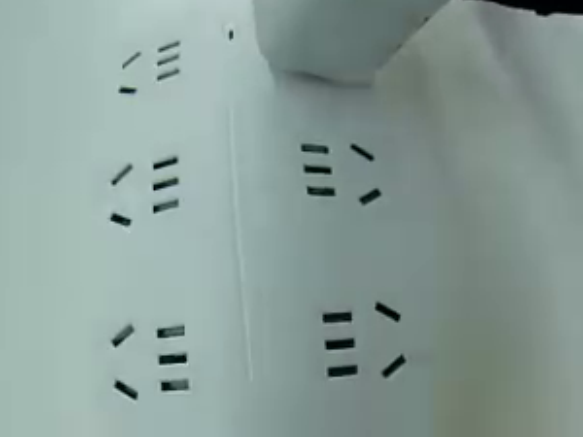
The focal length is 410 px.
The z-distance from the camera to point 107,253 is 9.4 centimetres.
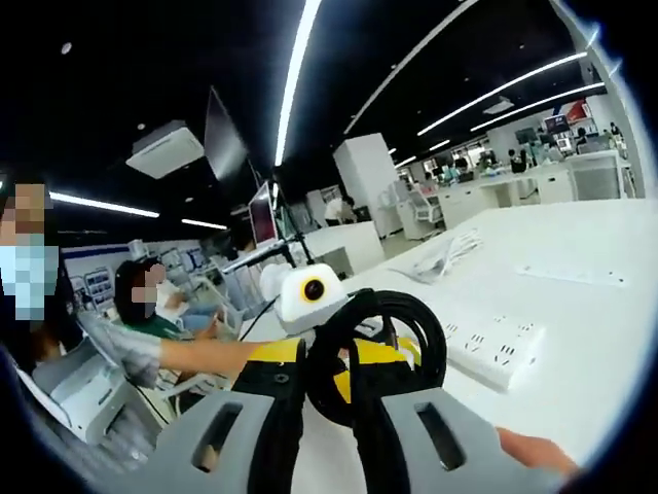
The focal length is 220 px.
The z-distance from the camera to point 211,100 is 62.6 centimetres.
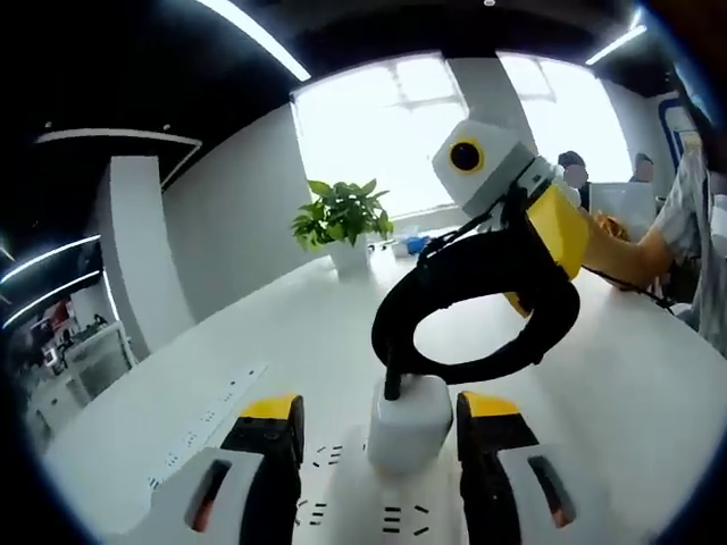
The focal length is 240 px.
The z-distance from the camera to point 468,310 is 34.1 centimetres.
